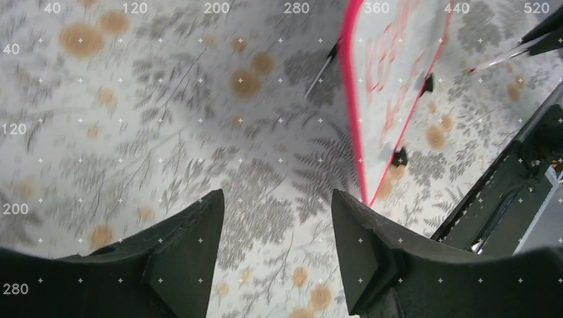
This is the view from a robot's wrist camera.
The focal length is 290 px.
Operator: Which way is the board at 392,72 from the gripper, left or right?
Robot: For the board at 392,72, it's right.
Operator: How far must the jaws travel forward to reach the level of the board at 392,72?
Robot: That'd be 0.144 m.
